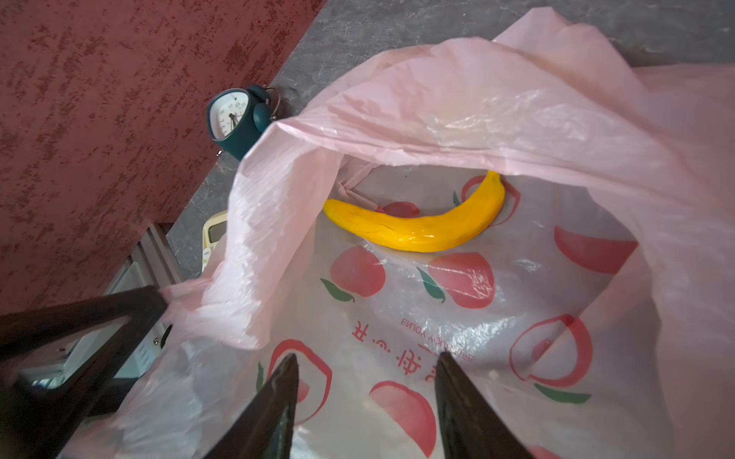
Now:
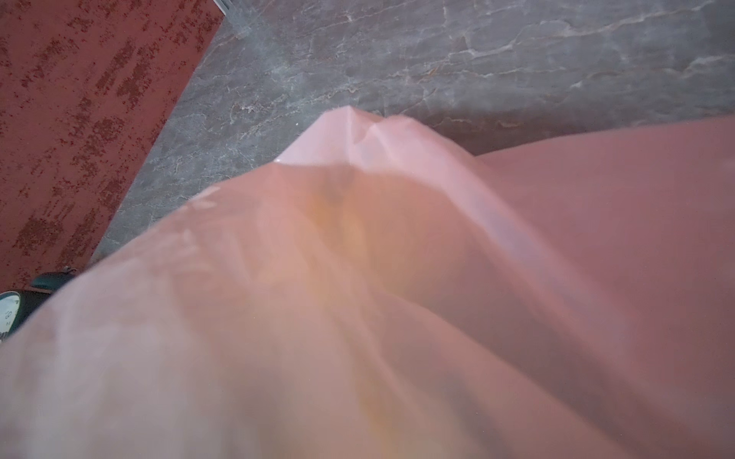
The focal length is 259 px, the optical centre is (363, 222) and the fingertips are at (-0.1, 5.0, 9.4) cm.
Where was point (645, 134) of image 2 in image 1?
out of view
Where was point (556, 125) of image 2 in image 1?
[690, 58]
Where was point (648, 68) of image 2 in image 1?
out of view
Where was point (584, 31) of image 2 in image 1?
out of view
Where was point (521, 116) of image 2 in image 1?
[665, 45]
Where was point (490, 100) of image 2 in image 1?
[645, 27]
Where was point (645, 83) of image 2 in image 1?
out of view
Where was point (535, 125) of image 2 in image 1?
[672, 54]
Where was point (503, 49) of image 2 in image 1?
out of view
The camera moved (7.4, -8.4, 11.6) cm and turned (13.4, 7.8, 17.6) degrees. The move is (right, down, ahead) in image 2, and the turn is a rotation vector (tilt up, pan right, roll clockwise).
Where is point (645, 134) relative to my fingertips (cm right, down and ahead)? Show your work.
In image 1: out of view, so can't triangulate
Depth by eye ≈ 13.2 cm
Right of the camera ≈ 14.5 cm
Down from the camera ≈ -4.2 cm
Offset = (right, down, depth) - fingertips = (14.5, -4.2, 13.2) - (-0.1, 5.0, 9.4) = (14.6, -9.2, 3.8) cm
Is that point where the fingertips would close? no
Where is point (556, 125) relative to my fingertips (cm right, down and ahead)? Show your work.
In image 1: (690, 58)
Lens distortion: small, but non-square pixels can throw off triangulation
Depth by eye ≈ 15.6 cm
Right of the camera ≈ 11.7 cm
Down from the camera ≈ -5.5 cm
Offset = (right, down, depth) - fingertips = (11.7, -5.5, 15.6) - (-0.1, 5.0, 9.4) = (11.8, -10.5, 6.2) cm
Is that point where the fingertips would close? no
